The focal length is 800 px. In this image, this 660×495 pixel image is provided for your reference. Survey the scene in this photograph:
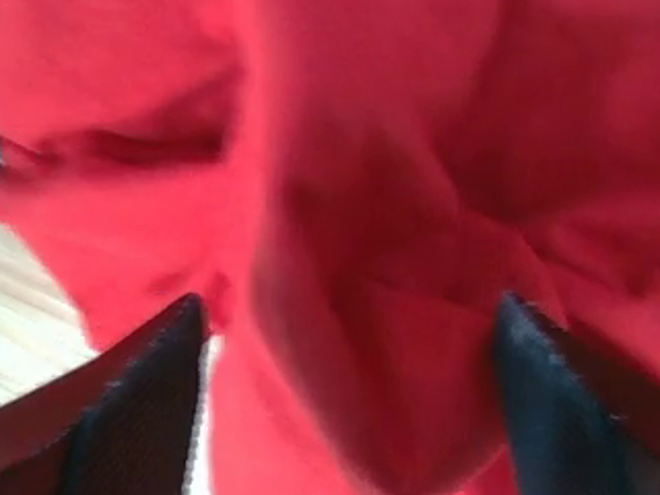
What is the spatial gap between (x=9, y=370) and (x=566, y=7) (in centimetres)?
29.4

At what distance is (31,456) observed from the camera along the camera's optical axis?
78 millimetres

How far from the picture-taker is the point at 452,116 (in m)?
0.174

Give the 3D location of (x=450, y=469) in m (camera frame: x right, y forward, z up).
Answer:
(0.025, 0.164, -0.045)

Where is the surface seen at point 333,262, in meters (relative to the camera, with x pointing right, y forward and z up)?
(0.001, 0.177, -0.003)

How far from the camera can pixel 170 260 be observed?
0.236m

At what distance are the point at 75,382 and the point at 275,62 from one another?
0.085m

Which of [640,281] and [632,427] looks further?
[640,281]

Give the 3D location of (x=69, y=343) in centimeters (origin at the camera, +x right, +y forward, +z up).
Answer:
(-10.5, 32.8, -3.9)

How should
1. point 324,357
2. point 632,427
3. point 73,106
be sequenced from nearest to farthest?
point 632,427
point 324,357
point 73,106

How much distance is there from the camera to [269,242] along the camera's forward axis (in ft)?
0.575

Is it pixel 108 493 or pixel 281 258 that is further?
pixel 281 258

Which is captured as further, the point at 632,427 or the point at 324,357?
the point at 324,357

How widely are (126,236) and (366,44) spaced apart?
0.104m

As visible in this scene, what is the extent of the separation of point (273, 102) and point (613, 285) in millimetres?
86

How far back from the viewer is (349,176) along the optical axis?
6.91 inches

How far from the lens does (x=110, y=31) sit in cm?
20.3

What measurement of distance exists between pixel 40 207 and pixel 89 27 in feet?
0.209

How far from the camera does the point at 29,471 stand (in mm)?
74

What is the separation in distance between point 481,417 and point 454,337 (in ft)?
0.057

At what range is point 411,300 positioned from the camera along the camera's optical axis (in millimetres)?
172

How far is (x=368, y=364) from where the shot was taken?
0.549ft

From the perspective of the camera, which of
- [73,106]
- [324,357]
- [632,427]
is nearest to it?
[632,427]
